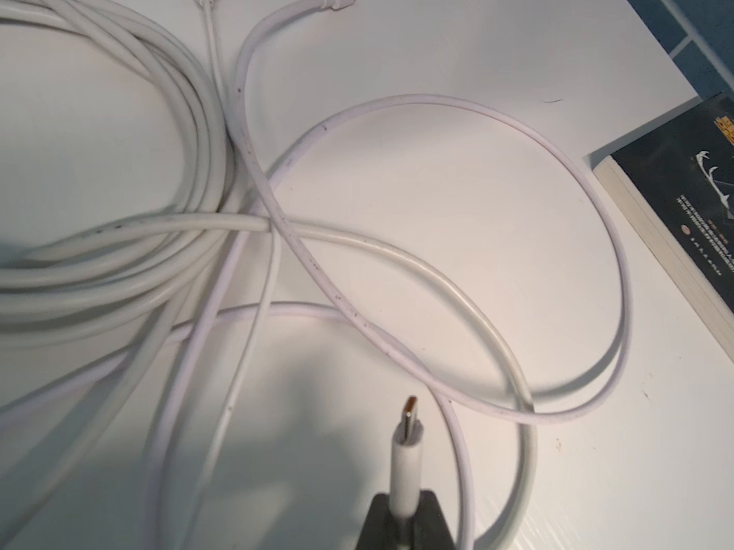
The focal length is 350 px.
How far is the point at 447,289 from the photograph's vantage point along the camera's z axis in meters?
0.149

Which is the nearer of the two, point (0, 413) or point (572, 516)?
point (0, 413)

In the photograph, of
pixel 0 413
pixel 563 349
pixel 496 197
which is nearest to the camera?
pixel 0 413

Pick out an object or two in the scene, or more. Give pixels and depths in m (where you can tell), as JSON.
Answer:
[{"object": "charging cable", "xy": [456, 110]}, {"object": "black book", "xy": [716, 234], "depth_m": 0.197}]

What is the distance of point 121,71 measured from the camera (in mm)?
148

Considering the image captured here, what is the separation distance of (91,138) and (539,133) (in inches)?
8.57

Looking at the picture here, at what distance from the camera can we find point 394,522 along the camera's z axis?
0.254 ft

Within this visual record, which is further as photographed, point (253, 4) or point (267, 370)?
point (253, 4)

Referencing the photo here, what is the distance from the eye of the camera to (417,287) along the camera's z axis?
14.6cm

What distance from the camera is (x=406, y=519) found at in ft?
0.256

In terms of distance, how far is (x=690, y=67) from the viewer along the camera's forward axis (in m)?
0.342

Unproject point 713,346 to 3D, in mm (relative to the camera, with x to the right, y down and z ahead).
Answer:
(203, 39, 181)

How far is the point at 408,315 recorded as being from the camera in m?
0.140

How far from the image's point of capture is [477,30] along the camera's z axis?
0.230 metres

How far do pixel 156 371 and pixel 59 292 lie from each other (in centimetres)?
3.3

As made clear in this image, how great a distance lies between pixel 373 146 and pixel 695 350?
0.674ft

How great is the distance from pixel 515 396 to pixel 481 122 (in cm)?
14.2

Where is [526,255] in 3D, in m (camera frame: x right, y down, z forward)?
(0.081, -0.009, 0.169)
